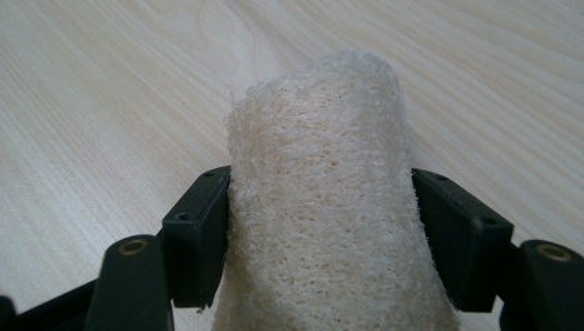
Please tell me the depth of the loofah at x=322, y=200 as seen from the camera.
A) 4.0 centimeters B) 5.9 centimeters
B
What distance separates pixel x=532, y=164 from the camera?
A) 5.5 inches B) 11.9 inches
A
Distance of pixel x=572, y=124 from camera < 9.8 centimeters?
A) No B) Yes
A
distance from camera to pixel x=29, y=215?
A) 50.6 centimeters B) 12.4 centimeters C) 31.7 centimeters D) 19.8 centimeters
B
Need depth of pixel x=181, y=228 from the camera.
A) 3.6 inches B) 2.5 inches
B
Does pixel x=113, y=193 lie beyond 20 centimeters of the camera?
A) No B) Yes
A
